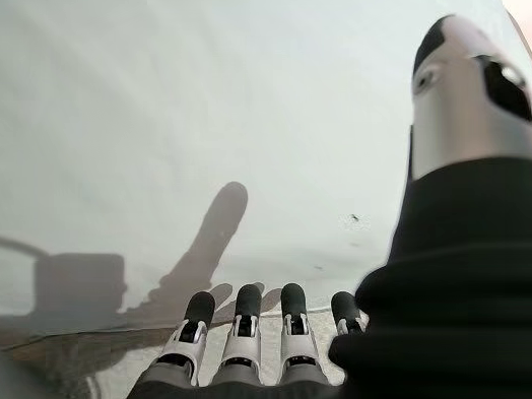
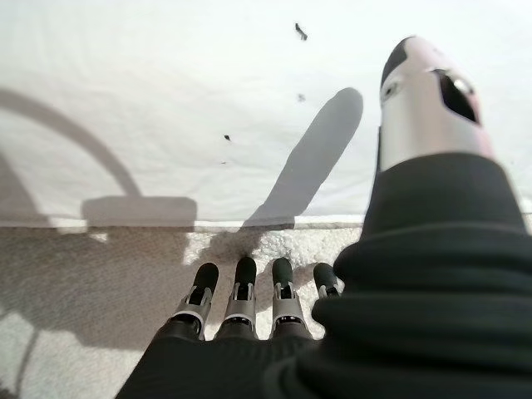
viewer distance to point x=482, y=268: 0.046 meters
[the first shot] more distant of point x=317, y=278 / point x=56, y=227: point x=317, y=278
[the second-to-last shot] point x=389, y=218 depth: 0.205 meters
